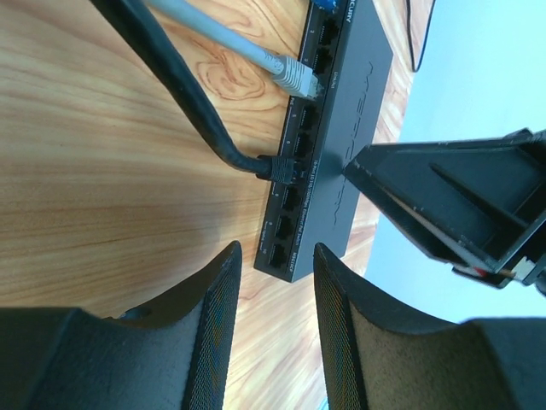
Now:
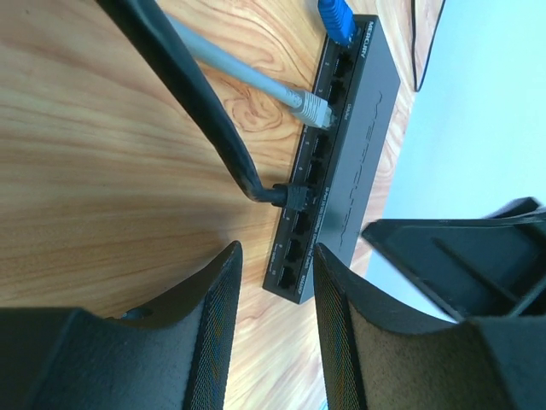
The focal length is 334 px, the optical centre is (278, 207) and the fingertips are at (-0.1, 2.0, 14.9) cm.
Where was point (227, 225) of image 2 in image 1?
[209, 199]
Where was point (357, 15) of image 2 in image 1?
out of view
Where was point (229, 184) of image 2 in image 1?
[207, 154]
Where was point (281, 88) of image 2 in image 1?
[260, 51]
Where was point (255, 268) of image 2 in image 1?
[244, 246]
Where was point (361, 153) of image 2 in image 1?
[352, 127]
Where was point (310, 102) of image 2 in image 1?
[293, 67]
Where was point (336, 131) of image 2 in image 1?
[323, 101]
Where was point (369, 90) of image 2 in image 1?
[358, 60]
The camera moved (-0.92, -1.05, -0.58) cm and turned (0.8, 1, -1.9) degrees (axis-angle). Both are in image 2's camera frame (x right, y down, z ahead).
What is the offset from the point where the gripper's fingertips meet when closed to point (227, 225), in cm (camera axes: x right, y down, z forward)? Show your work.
Match in image 1: (209, 199)
Lens distortion: small
With the camera's turn undone = (209, 199) rotated by (-0.8, -1, 1.9) degrees = (203, 201)
Disparity in x = 203 - 227 = -24 px
Pixels from centre = 203 - 278 = -75 px
Depth = (focal length * move right - pixels from centre * move ahead) / disparity = (334 * (-0.92) - (-75) * (-0.58)) / (-24) = (-307.28 - 43.5) / (-24) = -350.78 / (-24) = 14.6 cm
Right of the camera = (x - centre x) * depth / focal length = (227 - 278) * 14.6 / 334 = -2.2 cm
Down from the camera = (y - centre y) * depth / focal length = (225 - 207) * 14.6 / 334 = 0.8 cm
From the fingertips = (right, down, depth) - fingertips = (-2.2, 0.8, 14.6) - (-0.1, 2.0, 14.9) = (-2.1, -1.2, -0.3) cm
Between the fingers? maybe
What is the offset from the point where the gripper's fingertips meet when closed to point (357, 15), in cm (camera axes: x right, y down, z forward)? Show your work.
Match in image 1: out of view, so can't triangulate
Estimated depth ≈ 16.9 cm
Right of the camera = (x - centre x) * depth / focal length = (357 - 278) * 16.9 / 334 = 4.0 cm
Down from the camera = (y - centre y) * depth / focal length = (15 - 207) * 16.9 / 334 = -9.7 cm
From the fingertips = (right, down, depth) - fingertips = (4.0, -9.7, 16.9) - (-0.1, 2.0, 14.9) = (4.1, -11.7, 2.0) cm
Between the fingers? no
